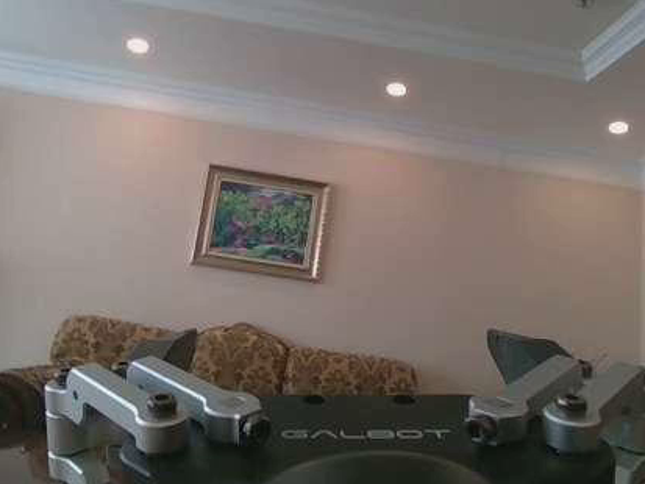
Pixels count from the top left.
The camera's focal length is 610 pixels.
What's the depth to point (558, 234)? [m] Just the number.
4.0
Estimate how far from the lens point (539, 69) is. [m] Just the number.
3.1
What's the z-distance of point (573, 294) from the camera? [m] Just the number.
3.9
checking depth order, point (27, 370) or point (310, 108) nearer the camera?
point (27, 370)
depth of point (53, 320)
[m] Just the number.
3.5
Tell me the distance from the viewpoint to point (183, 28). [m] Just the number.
3.1
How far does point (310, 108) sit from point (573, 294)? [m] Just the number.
2.1
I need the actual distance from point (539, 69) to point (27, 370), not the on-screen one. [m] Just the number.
2.9
